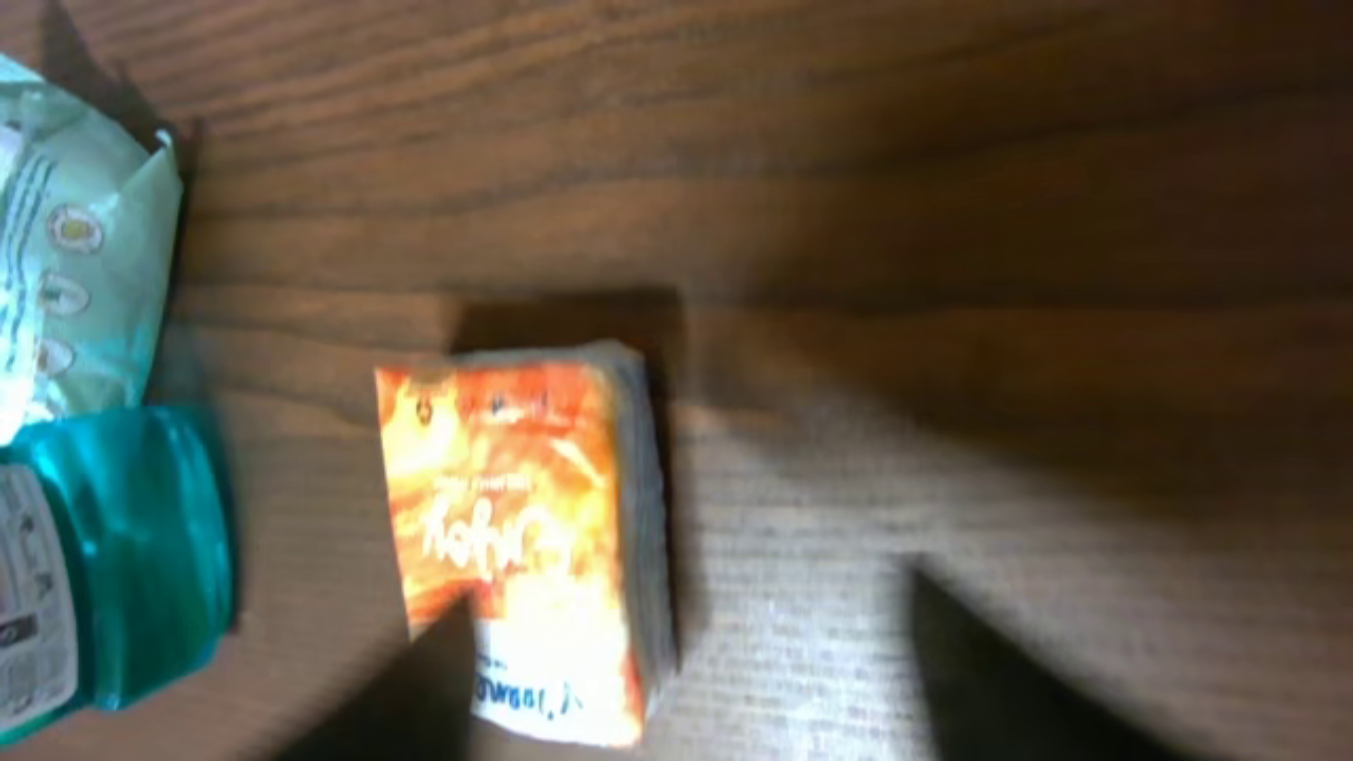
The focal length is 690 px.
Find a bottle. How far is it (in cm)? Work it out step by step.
Location: (115, 529)
Edges: (117, 411), (117, 709)
Span in pixels = 709 − 411 = 298 px
Real span ≈ 7.5 cm
Depth = focal length × real span ÷ span in pixels = 690 × 7.5 ÷ 298 = 17.4 cm
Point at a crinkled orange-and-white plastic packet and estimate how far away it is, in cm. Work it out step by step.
Location: (523, 476)
Edges: (400, 562), (665, 540)
Span in pixels = √((665 − 400)² + (562 − 540)²) = 266 px
Real span ≈ 5.2 cm
Depth = focal length × real span ÷ span in pixels = 690 × 5.2 ÷ 266 = 13.5 cm
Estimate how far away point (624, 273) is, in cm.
14.1
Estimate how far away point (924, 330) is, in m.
0.122
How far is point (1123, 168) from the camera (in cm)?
10.8
